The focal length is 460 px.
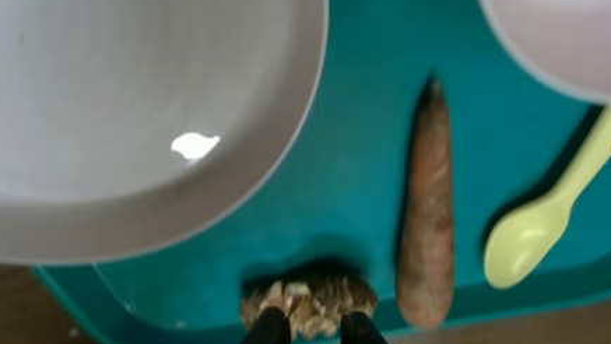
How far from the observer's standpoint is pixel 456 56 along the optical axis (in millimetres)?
162

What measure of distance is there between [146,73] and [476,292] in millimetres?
196

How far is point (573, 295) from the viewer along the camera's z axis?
0.761 ft

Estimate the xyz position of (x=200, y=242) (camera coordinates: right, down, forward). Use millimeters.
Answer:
(-50, 34, 220)

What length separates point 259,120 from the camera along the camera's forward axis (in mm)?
170

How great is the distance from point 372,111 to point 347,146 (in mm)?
19

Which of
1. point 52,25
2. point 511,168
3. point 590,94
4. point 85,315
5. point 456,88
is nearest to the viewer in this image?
point 590,94

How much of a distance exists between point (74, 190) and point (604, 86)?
0.602 ft

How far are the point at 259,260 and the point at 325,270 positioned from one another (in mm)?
34

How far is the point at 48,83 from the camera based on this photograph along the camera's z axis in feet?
0.525

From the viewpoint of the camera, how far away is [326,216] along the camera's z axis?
0.688 feet

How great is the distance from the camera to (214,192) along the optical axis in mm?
180

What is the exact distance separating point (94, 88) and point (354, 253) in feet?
0.450

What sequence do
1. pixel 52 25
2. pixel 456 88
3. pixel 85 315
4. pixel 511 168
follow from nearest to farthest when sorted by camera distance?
pixel 52 25 → pixel 456 88 → pixel 511 168 → pixel 85 315

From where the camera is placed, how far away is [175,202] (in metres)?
0.183

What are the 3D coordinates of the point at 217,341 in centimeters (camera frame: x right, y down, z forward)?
(-4.9, 9.6, 25.7)

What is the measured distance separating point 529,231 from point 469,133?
0.060 m

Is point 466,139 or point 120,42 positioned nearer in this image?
point 120,42

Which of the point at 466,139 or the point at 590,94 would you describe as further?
the point at 466,139

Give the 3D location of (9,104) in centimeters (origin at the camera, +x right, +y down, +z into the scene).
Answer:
(-10.5, -2.4, 16.2)

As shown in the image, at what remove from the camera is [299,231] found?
0.216m

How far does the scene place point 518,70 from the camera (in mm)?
166
